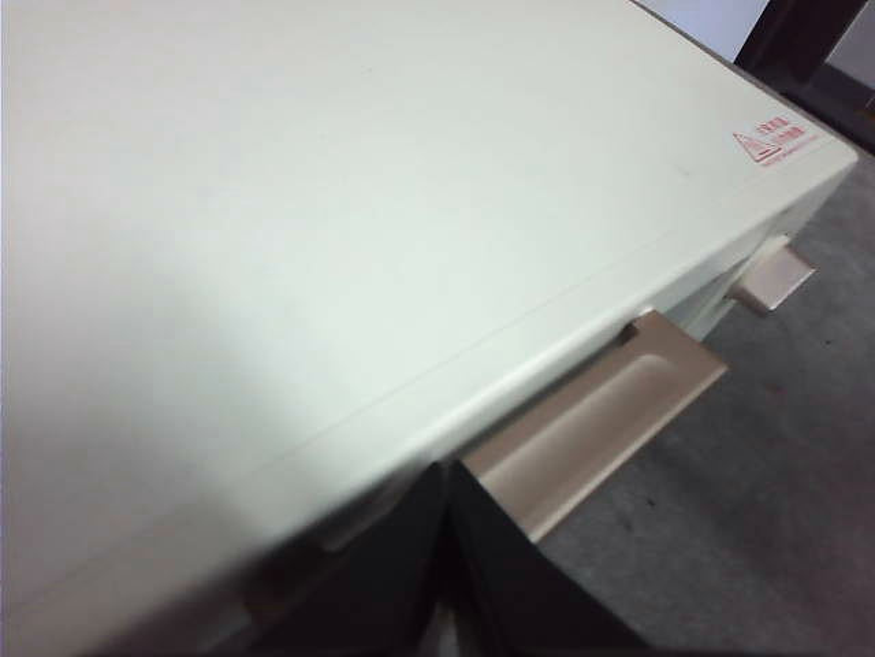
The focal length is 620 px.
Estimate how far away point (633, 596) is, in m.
0.33
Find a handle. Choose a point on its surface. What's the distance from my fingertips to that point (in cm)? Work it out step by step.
Where the fingertips would meet: at (452, 478), depth ≈ 12.3 cm
Handle: at (602, 418), depth ≈ 15.3 cm
Forward = object depth - fingertip depth = 15.3 - 12.3 = 3.0 cm
Right of the fingertips ≈ 3.7 cm
Down from the fingertips ≈ -0.8 cm
Total distance = sqrt(forward^2 + right^2 + down^2) = sqrt(3.0^2 + 3.7^2 + (-0.8)^2) = 4.8 cm
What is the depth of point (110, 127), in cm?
16.0
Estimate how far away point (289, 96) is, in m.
0.18
